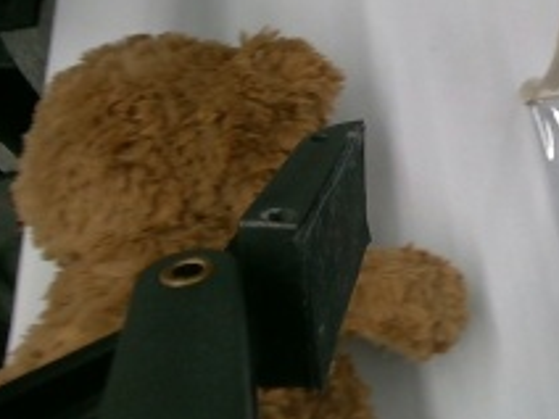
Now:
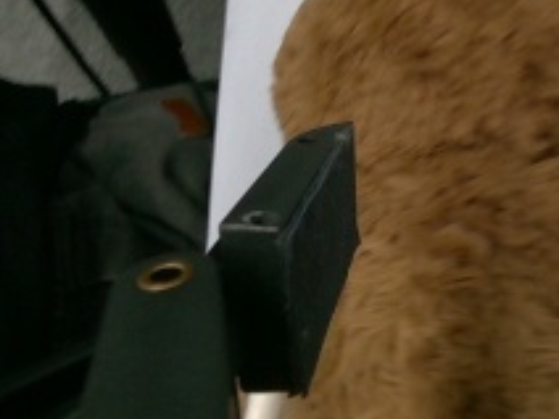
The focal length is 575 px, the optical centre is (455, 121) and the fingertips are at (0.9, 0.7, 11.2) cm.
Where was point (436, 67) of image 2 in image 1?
[136, 157]
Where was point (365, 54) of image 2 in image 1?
[74, 150]
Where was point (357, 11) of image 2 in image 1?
[70, 110]
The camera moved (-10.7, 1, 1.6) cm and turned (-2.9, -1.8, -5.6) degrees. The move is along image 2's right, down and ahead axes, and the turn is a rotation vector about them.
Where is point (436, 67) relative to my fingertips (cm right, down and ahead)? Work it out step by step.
In image 1: (136, 157)
Lens distortion: small
With the camera's turn undone = (136, 157) rotated by (2.9, 1.8, 5.6) degrees = (159, 98)
Shift in x = 159 - 436 = -277 px
Pixels from centre = 159 - 455 = -296 px
Depth = (focal length · move right - pixels from centre · move ahead) / shift = (575 · (-10.7) - (-296) · 1.6) / (-277) = (-6152.5 - (-473.6)) / (-277) = -5678.9 / (-277) = 20.5 cm
Right of the camera = (x - centre x) · depth / focal length = (436 - 455) · 20.5 / 575 = -0.7 cm
Down from the camera = (y - centre y) · depth / focal length = (67 - 121) · 20.5 / 575 = -1.9 cm
From the fingertips = (right, down, depth) - fingertips = (-0.7, -1.9, 20.5) - (0.9, 0.7, 11.2) = (-1.6, -2.6, 9.3) cm
Would the fingertips close on that exact spot? no
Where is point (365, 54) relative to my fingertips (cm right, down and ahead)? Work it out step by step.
In image 1: (74, 150)
Lens distortion: small
With the camera's turn undone = (74, 150) rotated by (2.9, 1.8, 5.6) degrees = (100, 85)
Shift in x = 100 - 365 = -265 px
Pixels from centre = 100 - 455 = -355 px
Depth = (focal length · move right - pixels from centre · move ahead) / shift = (575 · (-10.7) - (-355) · 1.6) / (-265) = (-6152.5 - (-568)) / (-265) = -5584.5 / (-265) = 21.1 cm
Right of the camera = (x - centre x) · depth / focal length = (365 - 455) · 21.1 / 575 = -3.3 cm
Down from the camera = (y - centre y) · depth / focal length = (54 - 121) · 21.1 / 575 = -2.5 cm
From the fingertips = (right, down, depth) - fingertips = (-3.3, -2.5, 21.1) - (0.9, 0.7, 11.2) = (-4.2, -3.2, 9.9) cm
Would the fingertips close on that exact spot? no
